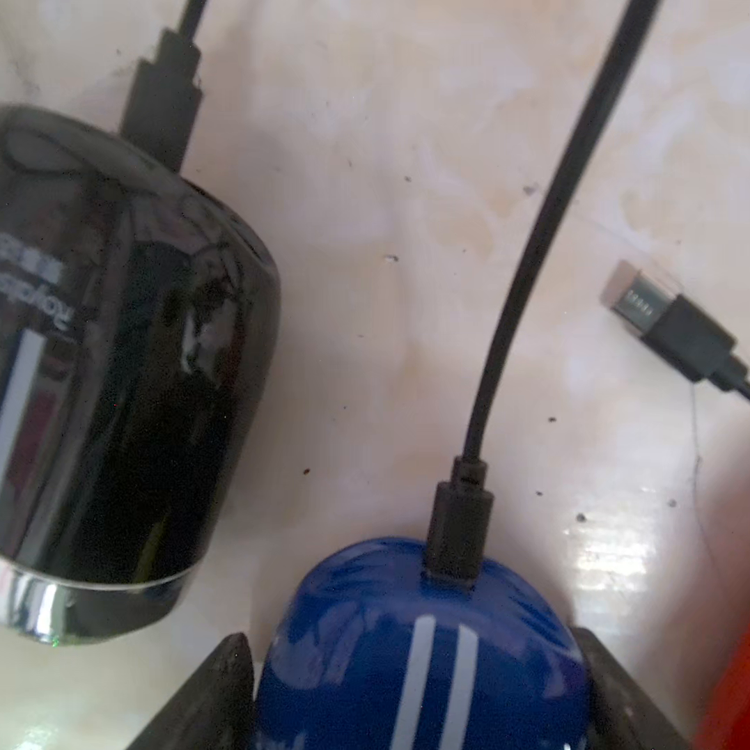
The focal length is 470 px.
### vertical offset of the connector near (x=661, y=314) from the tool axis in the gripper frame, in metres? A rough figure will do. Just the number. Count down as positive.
-0.06

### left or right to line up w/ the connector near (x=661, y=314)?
right

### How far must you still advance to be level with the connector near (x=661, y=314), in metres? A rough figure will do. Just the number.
0.02

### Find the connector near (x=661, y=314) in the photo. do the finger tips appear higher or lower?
lower

